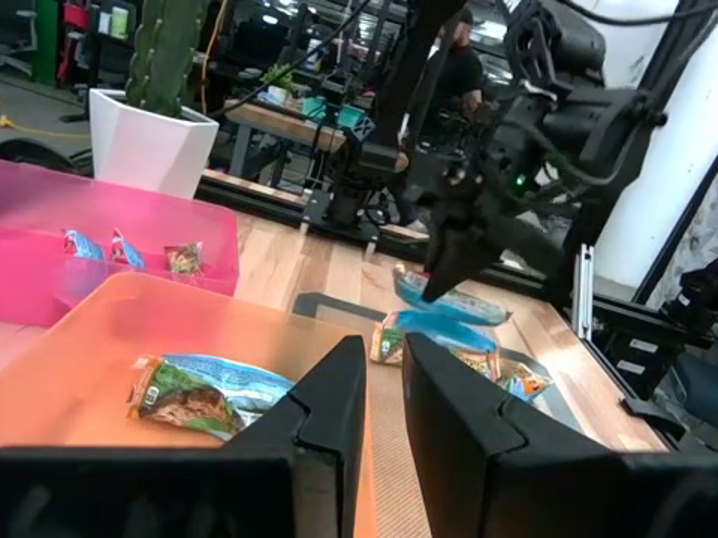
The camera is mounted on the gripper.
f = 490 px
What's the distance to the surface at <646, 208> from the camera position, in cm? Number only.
344.9
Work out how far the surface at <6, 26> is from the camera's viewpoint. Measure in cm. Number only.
514.6
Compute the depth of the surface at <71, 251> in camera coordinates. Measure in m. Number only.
0.437
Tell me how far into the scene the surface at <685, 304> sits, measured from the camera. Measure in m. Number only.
0.825
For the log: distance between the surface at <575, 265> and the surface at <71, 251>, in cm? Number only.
70.0
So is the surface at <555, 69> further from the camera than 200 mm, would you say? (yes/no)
Yes
